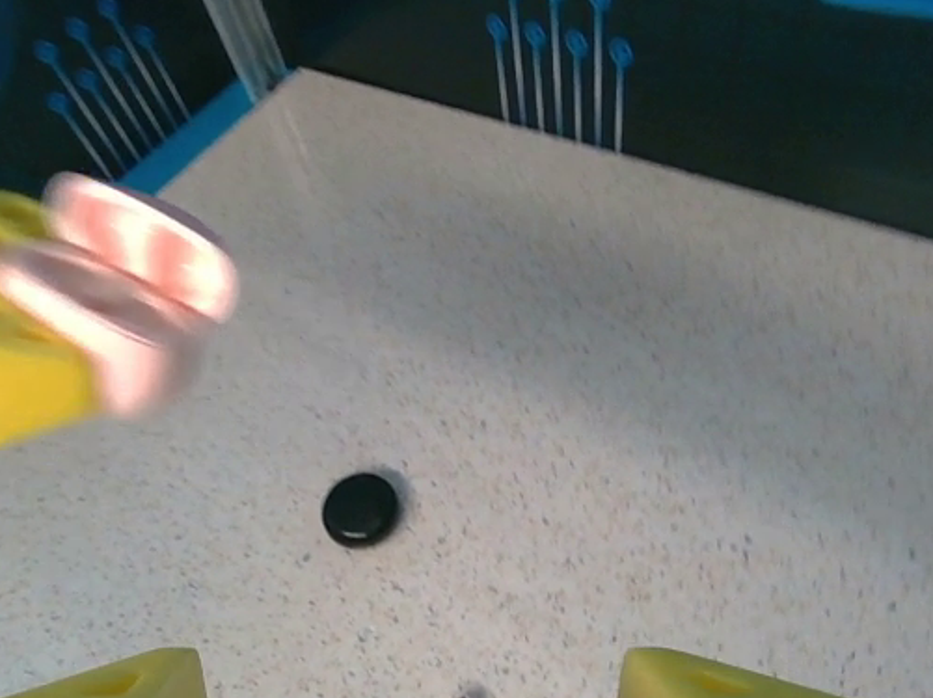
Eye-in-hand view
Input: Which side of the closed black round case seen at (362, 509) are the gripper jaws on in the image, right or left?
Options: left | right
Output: right
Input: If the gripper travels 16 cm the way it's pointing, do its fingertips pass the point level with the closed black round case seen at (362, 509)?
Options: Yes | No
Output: No
